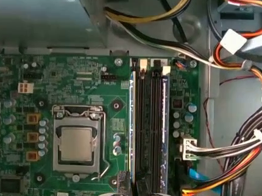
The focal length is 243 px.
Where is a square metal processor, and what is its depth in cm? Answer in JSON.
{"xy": [76, 144], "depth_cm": 23.4}
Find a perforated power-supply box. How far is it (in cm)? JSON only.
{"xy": [4, 5], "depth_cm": 12.4}
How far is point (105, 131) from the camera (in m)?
0.236
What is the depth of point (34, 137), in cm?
23.5
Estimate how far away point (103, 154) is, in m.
0.234
